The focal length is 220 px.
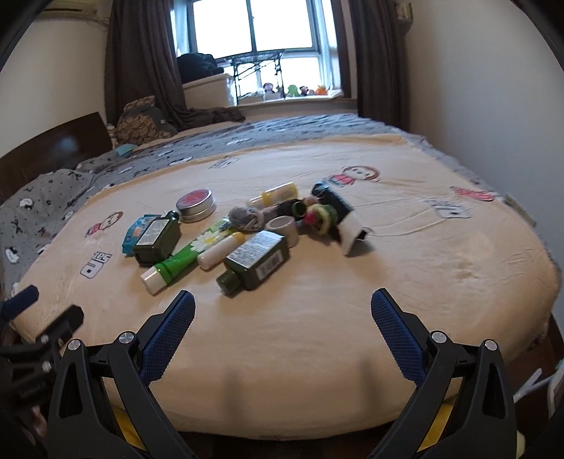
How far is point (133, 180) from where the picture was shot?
61.6 centimetres

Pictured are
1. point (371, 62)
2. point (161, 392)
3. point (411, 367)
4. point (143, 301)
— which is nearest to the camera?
point (411, 367)

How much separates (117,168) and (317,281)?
121.7 centimetres

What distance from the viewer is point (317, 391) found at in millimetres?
134

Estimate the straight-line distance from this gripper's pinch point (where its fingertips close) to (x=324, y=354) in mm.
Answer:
72

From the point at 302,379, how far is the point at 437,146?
1753 mm

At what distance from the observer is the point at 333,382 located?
0.14 m

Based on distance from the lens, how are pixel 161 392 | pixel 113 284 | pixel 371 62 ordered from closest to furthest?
pixel 161 392
pixel 113 284
pixel 371 62

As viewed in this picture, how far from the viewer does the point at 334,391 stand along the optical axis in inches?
5.21

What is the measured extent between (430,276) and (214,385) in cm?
23.2

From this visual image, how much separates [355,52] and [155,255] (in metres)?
1.89

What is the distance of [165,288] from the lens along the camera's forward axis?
221 millimetres

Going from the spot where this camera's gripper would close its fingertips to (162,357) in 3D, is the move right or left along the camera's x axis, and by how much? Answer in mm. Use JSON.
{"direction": "left", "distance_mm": 50}

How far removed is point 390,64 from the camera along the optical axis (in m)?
1.14

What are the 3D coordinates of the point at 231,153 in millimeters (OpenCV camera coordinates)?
(-149, -236, 612)

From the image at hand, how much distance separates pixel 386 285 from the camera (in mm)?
189

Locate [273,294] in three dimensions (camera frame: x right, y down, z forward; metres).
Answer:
(-0.008, 0.060, 0.202)

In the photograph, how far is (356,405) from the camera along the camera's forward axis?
0.12m

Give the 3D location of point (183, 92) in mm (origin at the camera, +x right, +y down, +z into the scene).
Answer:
(-805, -1145, 1383)

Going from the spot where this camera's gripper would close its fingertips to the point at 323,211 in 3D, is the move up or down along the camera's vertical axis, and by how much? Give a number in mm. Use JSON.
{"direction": "up", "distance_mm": 59}

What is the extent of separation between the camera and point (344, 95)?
1.49 m

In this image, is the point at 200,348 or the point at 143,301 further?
the point at 143,301

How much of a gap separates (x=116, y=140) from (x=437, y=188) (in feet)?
6.86

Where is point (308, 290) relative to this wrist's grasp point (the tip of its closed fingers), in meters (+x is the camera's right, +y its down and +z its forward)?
(0.025, 0.019, 0.071)

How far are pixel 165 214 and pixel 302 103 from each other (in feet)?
5.21
